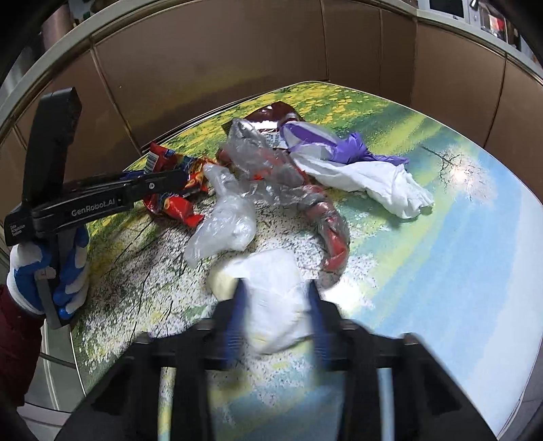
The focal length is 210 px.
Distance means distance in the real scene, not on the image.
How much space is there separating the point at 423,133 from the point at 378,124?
7.3 cm

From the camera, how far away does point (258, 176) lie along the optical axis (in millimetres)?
163

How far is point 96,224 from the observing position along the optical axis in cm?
21.7

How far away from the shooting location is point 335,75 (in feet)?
1.669

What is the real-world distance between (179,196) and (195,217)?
30 millimetres

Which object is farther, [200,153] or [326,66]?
[326,66]

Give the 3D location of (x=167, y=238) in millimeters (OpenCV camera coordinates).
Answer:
(-102, 6, 177)

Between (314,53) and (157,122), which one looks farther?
(314,53)

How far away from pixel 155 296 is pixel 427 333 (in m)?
0.199

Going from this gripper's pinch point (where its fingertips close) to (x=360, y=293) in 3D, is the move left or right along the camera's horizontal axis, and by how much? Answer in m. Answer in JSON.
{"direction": "right", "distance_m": 0.053}

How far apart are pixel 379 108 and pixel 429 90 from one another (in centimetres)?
79.0

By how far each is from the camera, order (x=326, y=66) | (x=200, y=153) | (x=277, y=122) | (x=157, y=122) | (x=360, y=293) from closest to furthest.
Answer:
(x=360, y=293), (x=277, y=122), (x=200, y=153), (x=157, y=122), (x=326, y=66)

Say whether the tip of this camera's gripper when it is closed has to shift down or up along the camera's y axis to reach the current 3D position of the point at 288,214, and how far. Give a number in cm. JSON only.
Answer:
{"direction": "up", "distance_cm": 5.0}

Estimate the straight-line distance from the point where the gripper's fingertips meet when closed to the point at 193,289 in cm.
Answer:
6.4

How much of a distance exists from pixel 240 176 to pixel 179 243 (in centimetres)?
8.0

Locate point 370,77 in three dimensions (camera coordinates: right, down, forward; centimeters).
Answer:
(34.9, -57.3, 56.8)

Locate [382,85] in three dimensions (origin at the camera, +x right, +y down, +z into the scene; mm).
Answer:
(431, -594, 617)

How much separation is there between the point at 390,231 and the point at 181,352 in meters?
0.156

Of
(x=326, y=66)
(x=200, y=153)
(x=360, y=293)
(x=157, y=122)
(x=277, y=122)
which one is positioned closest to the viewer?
(x=360, y=293)

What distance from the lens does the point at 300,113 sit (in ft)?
0.953

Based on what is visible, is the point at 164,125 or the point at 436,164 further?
the point at 164,125

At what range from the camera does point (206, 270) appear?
0.494ft

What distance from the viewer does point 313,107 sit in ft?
0.987

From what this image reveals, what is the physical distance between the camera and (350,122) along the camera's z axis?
0.836 feet

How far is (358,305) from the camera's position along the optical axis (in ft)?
0.392

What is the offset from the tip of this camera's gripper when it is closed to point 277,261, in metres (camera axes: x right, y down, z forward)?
(0.000, -0.017, 0.005)

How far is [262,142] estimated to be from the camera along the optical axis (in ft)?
0.592
